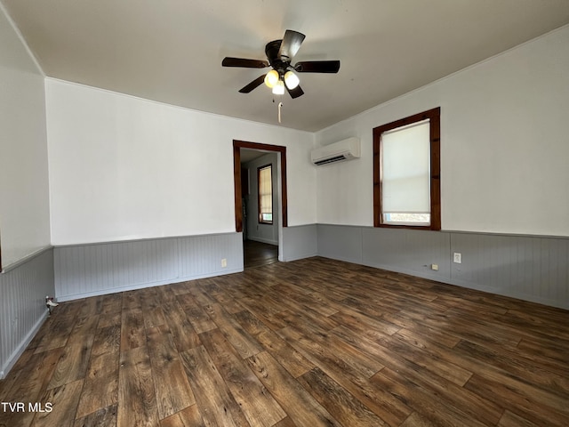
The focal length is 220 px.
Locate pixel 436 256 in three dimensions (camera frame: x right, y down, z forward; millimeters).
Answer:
(2235, 632, 3266)

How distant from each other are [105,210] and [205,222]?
1.39 meters

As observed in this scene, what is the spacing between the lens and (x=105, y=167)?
3.12 meters

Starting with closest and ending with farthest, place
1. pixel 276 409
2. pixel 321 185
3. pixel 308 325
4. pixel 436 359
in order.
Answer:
1. pixel 276 409
2. pixel 436 359
3. pixel 308 325
4. pixel 321 185

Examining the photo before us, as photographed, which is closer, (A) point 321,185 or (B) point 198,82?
(B) point 198,82

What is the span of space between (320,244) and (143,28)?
453cm

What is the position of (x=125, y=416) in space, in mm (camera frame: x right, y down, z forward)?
(-882, 1129, 1238)

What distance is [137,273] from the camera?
3297 mm

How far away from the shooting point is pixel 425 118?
10.9ft

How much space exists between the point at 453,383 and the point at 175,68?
389 centimetres

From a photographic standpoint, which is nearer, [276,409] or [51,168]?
[276,409]

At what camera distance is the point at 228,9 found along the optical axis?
1.87 m

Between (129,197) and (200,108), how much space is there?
71.8 inches

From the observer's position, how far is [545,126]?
240cm

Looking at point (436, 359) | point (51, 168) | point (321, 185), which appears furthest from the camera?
point (321, 185)

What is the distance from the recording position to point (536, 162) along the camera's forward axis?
2.46m

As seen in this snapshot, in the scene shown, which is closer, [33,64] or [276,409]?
[276,409]

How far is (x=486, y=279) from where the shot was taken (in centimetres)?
282

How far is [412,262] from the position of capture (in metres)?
3.56

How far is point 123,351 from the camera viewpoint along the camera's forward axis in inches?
72.3

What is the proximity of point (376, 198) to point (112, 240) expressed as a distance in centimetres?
425

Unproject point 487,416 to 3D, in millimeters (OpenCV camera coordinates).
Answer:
(1096, 1096, 1202)

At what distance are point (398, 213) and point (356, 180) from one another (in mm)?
1047
